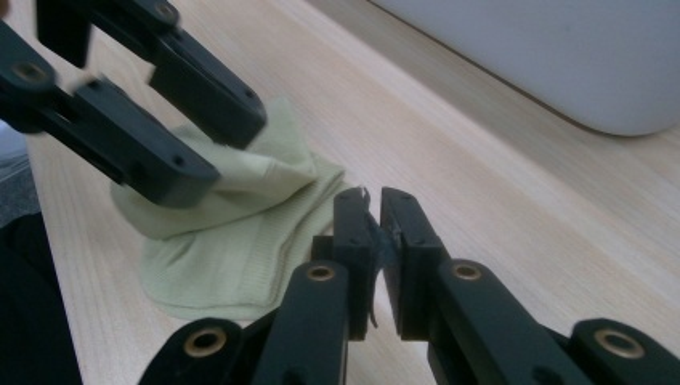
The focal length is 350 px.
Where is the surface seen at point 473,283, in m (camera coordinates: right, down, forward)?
(0.024, 0.016, 0.062)

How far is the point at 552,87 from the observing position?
167 millimetres

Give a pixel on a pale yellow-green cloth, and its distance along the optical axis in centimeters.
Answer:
(231, 241), 15.6 centimeters

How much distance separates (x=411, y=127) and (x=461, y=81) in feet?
0.147

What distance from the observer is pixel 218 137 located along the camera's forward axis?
0.124 m

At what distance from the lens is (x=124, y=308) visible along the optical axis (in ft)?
0.499

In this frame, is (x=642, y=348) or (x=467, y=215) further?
(x=467, y=215)

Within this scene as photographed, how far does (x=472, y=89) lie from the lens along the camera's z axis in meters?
0.195

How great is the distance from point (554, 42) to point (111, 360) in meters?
0.230

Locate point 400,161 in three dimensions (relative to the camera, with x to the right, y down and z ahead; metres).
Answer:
(0.031, -0.016, 0.175)

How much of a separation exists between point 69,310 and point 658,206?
26.0 cm

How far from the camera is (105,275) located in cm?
16.2

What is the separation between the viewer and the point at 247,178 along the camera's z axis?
0.124 meters

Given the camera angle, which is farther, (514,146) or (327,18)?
(327,18)

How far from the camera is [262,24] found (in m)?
0.253

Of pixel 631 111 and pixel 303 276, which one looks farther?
pixel 631 111

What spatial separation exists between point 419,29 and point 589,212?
0.150 m

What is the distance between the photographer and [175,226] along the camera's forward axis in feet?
0.505
